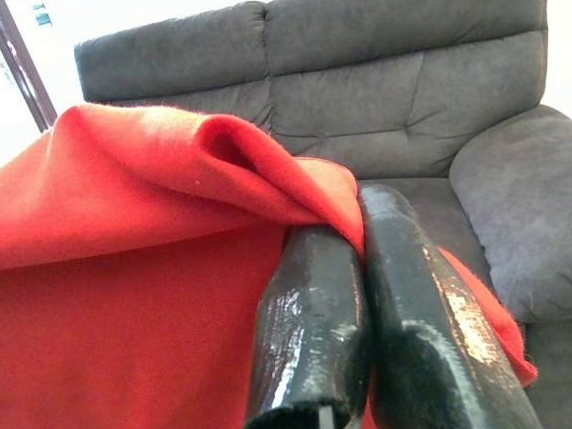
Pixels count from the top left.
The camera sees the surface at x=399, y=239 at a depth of 6.7 cm.
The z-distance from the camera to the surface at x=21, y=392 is 12.7 cm.
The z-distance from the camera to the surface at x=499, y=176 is 76.8 cm.
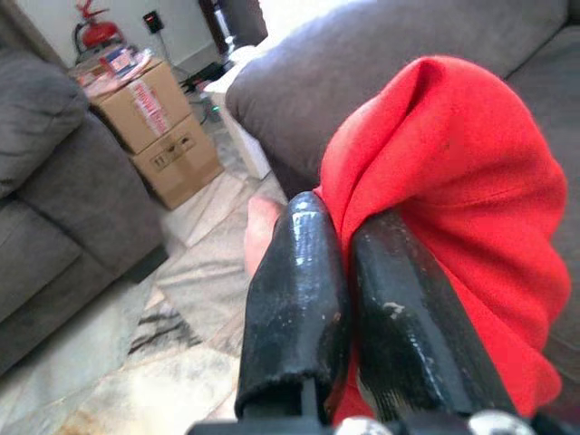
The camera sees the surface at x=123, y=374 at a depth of 85.9 cm.
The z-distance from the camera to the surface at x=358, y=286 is 6.1 cm.
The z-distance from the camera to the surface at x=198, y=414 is 75.6 cm.
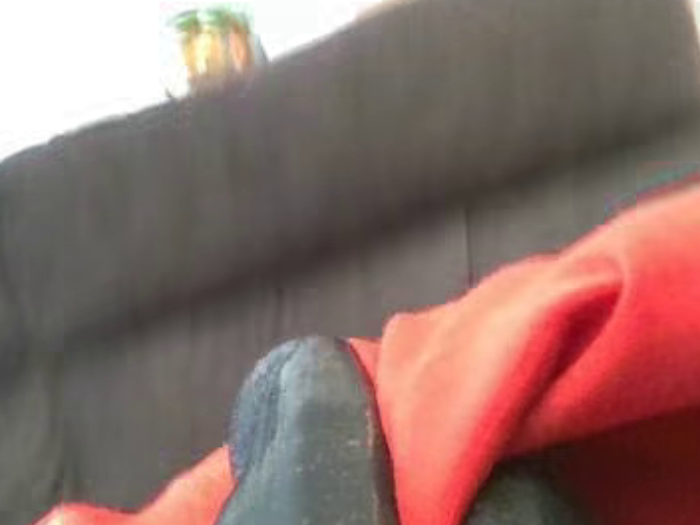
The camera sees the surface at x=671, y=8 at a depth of 72.3 cm.
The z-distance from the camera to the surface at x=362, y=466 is 6.2 cm.
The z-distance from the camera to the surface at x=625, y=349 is 6.2 cm.
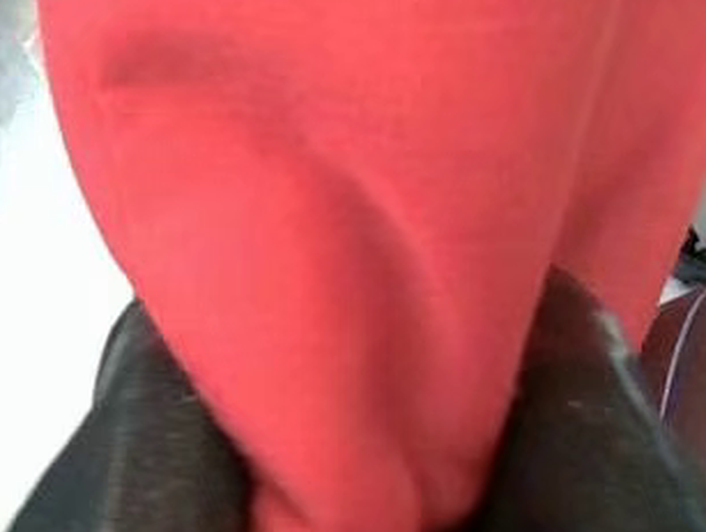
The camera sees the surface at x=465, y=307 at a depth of 6.1 cm.
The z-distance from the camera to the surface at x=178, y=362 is 6.2 cm.
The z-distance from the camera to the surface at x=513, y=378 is 6.5 cm.
